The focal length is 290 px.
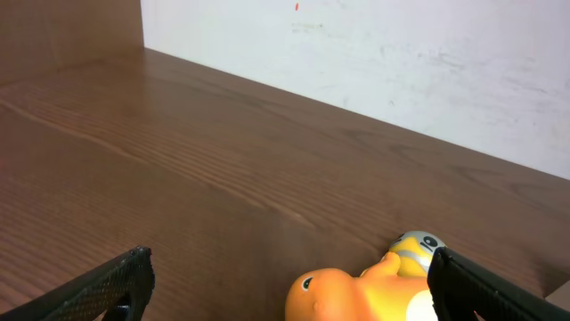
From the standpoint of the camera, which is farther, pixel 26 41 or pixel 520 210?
pixel 26 41

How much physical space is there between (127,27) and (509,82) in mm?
783

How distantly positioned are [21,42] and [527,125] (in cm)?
88.8

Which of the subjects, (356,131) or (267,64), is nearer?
(356,131)

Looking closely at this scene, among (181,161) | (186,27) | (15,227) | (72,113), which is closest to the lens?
(15,227)

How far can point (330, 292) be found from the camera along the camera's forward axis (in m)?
0.199

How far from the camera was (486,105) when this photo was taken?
53.0 centimetres

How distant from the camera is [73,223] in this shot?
282mm

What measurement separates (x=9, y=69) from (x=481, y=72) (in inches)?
31.35

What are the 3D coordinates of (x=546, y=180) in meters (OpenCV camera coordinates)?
(0.484, 0.036, 0.533)

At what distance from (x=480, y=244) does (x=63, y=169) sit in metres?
0.518

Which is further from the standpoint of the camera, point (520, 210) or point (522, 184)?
point (522, 184)

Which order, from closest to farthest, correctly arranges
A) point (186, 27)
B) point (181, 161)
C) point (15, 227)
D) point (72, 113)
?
point (15, 227), point (181, 161), point (72, 113), point (186, 27)

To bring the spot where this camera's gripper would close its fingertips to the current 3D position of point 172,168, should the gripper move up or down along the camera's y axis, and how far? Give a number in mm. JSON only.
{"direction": "up", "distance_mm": 24}

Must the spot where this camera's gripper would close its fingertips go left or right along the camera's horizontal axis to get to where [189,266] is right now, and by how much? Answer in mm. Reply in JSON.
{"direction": "left", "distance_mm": 90}

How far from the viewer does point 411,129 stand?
0.598 meters

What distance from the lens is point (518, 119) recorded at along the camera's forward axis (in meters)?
0.525

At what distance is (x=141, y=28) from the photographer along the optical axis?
68.4 cm

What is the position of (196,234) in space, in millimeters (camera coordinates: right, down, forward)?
(-94, 75, 299)

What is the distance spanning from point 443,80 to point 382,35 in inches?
5.54

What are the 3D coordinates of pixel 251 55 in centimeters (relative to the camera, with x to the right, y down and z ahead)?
(-7.8, -23.1, 63.2)

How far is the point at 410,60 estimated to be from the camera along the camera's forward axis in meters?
0.535

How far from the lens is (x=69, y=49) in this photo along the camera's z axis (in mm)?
543

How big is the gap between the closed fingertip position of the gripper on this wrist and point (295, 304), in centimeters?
13.1

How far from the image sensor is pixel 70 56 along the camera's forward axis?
550 millimetres

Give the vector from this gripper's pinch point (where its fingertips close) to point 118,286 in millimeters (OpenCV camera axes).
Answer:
(-47, 2, -14)

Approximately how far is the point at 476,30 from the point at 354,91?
0.228 meters
